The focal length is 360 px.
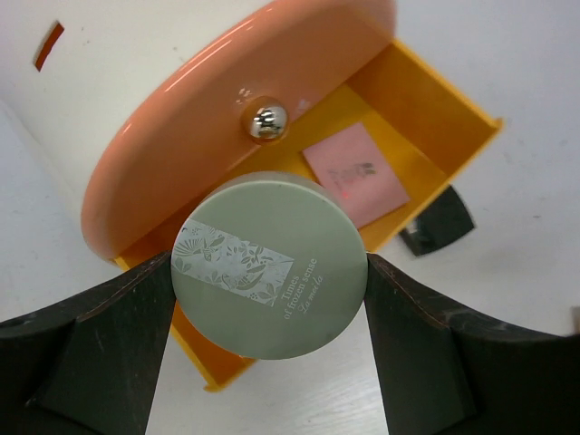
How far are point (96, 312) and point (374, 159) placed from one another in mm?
226

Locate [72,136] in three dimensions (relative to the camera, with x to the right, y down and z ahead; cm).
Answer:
(-8.8, -3.5, 14.7)

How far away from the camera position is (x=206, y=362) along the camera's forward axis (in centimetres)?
18.4

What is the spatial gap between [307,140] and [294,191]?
0.570 feet

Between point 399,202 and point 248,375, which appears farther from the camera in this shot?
point 248,375

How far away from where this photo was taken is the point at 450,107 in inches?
8.64

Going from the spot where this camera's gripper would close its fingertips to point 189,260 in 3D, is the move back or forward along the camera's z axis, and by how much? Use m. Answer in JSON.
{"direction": "back", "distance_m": 0.021}

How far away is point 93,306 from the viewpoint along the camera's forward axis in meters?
0.088

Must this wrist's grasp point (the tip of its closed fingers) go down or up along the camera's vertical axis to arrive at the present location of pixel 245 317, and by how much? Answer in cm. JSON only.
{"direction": "down", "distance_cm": 2.0}

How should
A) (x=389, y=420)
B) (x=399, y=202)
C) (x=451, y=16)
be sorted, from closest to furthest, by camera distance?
(x=389, y=420) → (x=399, y=202) → (x=451, y=16)

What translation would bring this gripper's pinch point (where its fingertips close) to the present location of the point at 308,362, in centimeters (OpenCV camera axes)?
(3.0, 11.8, 19.0)

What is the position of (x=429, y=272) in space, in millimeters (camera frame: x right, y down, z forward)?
(146, 51, 354)

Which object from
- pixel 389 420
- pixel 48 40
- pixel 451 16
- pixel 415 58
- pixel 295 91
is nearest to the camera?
pixel 389 420

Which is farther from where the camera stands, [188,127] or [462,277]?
[462,277]

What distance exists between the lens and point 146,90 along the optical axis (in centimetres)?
13.0

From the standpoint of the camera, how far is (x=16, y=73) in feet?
0.543

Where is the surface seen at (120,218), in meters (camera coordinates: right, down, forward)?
(-0.078, -0.001, 0.169)

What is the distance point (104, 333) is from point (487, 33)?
19.69 inches

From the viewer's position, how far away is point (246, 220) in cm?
12.3

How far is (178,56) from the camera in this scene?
0.129 m

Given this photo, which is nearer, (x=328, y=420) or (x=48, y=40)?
(x=48, y=40)

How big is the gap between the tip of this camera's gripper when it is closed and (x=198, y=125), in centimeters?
6.6

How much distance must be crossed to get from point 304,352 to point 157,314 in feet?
0.190

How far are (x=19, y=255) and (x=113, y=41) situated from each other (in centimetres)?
34.0

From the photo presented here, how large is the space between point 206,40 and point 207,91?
19mm

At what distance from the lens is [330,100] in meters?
0.292

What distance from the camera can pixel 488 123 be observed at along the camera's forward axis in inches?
7.99
